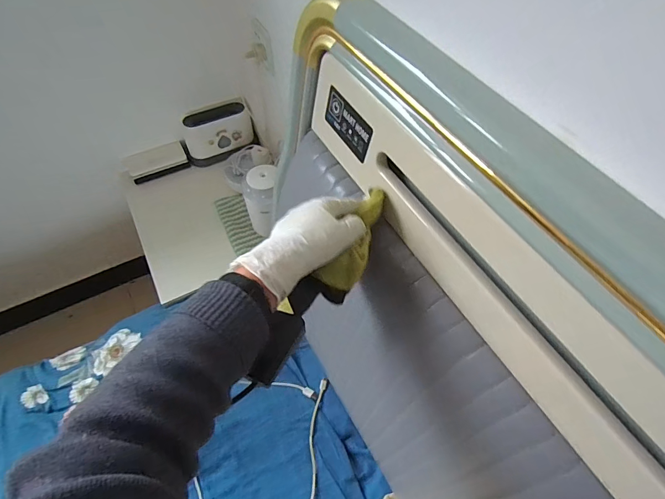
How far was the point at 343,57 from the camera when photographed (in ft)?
1.447

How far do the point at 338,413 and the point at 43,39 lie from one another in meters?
1.016

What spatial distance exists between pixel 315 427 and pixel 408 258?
18.58 inches

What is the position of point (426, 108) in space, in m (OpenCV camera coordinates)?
(0.088, -0.133, 0.358)

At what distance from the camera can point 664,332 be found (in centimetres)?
24.4

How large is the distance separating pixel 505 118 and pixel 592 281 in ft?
0.475

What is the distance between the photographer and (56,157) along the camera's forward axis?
0.958m

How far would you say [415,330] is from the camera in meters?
0.434

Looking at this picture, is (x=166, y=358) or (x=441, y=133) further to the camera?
(x=441, y=133)

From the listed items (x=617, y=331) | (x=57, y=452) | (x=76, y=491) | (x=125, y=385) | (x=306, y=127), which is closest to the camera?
(x=76, y=491)

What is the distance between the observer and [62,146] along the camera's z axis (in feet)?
3.156

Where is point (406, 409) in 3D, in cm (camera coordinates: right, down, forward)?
(9.6, 20.7, 49.4)

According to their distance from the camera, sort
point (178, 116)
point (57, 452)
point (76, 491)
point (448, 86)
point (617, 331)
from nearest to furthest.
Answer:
point (76, 491) → point (57, 452) → point (617, 331) → point (448, 86) → point (178, 116)

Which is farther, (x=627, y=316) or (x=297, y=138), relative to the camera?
(x=297, y=138)

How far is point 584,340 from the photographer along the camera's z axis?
291 mm

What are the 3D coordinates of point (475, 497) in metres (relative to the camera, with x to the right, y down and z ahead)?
(0.154, 0.267, 0.411)

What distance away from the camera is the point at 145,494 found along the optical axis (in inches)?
7.91

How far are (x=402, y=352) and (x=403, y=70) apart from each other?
0.310 m

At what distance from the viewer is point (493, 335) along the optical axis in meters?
0.372

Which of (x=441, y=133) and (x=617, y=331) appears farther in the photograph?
(x=441, y=133)

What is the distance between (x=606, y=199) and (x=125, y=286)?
152.4 cm

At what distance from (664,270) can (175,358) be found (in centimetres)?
32.0

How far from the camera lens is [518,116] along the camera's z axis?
1.030ft
